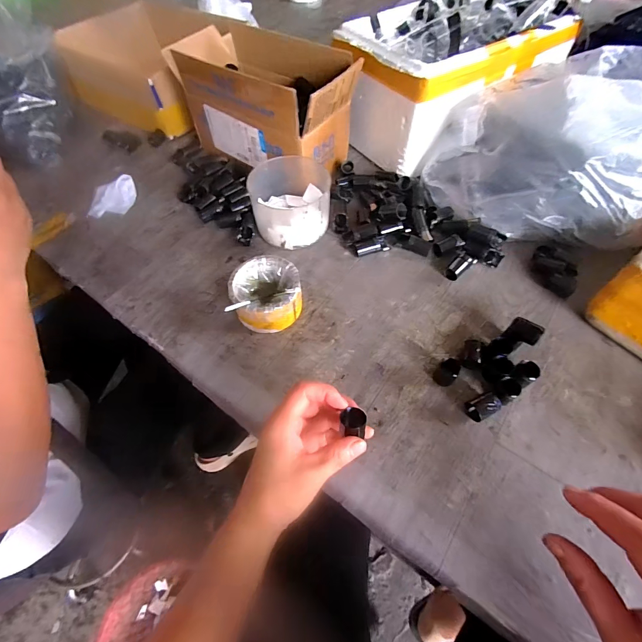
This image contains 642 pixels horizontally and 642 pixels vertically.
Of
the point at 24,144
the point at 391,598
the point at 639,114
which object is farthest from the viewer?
the point at 391,598

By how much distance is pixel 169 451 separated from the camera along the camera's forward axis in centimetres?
100.6

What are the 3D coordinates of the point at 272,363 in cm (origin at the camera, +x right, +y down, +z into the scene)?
(-5.9, 5.1, 40.5)

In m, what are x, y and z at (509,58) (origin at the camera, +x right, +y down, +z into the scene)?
(0.269, -0.376, 0.493)

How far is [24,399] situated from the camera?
0.33m

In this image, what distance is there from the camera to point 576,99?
0.39 metres

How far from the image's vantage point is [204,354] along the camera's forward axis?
0.41 meters

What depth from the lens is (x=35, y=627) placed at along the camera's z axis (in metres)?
0.89

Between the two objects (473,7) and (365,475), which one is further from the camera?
(473,7)

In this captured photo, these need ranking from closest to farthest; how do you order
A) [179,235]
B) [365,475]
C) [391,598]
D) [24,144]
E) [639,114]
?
[365,475] → [639,114] → [179,235] → [24,144] → [391,598]

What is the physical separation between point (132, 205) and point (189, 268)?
0.19 m

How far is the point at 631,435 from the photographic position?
0.36 metres

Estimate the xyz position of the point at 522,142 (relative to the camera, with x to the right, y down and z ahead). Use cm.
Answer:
(25.7, -22.9, 44.2)

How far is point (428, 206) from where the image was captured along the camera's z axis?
0.52 meters

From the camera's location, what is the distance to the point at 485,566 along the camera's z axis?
0.988ft

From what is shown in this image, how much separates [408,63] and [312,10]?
34.66 inches

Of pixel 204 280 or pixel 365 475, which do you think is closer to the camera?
pixel 365 475

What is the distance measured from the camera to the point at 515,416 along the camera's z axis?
0.37 m

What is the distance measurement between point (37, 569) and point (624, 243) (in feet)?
3.03

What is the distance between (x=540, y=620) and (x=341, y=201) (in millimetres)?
519

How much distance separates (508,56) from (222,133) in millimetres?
442

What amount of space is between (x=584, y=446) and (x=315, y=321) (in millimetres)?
309
